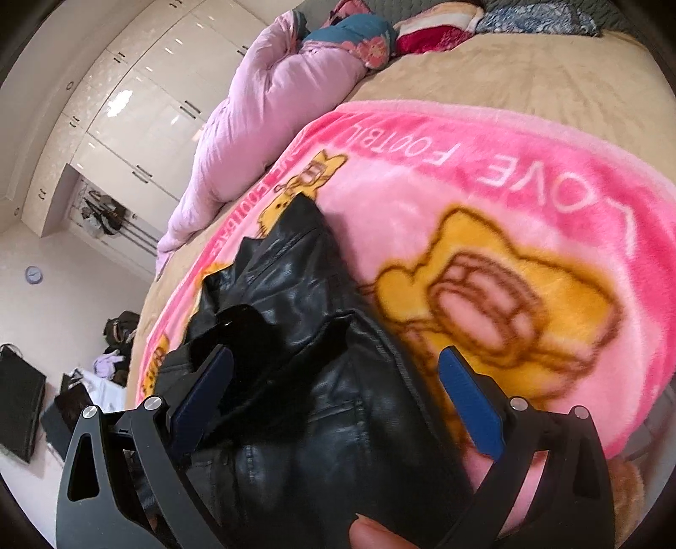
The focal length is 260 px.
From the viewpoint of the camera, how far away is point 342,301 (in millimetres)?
207

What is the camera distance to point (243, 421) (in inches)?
8.46

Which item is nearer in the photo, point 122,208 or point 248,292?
point 248,292

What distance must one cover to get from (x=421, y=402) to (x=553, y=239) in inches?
5.32

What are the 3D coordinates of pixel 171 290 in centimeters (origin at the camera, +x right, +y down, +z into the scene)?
(-66.1, 5.3, 89.3)

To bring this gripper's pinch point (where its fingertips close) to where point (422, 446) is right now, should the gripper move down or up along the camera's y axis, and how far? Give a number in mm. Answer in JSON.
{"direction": "down", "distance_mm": 51}

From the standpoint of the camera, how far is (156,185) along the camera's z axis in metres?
2.053

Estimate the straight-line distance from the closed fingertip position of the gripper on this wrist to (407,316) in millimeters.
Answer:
80

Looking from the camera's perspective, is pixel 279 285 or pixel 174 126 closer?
pixel 279 285

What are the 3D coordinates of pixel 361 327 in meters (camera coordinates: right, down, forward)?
(0.018, 0.035, 0.182)

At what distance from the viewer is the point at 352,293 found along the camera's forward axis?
0.680ft

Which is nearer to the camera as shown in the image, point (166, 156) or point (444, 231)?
point (444, 231)

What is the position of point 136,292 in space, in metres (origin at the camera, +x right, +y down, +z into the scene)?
(-2.624, 0.190, 2.661)

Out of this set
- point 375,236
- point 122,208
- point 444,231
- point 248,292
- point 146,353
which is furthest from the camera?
point 122,208

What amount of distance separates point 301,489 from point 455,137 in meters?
0.376

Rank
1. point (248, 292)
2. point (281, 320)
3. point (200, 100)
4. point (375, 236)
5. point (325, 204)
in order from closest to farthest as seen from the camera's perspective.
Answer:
1. point (281, 320)
2. point (375, 236)
3. point (248, 292)
4. point (325, 204)
5. point (200, 100)

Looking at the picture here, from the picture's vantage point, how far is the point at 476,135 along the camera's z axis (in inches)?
8.88

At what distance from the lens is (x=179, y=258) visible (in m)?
1.158

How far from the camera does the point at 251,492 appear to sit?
16.7 cm

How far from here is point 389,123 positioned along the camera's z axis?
36.1 cm

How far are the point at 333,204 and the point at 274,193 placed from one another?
0.249 m

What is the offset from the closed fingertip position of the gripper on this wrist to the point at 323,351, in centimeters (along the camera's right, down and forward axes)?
(-1.1, 2.2, 7.2)

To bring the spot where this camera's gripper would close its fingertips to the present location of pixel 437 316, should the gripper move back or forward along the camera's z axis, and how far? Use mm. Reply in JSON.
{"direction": "forward", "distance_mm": 41}

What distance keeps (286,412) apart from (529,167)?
298mm

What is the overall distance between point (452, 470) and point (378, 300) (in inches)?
5.83

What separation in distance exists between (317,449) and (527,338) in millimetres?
156

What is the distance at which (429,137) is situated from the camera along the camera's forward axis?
0.916ft
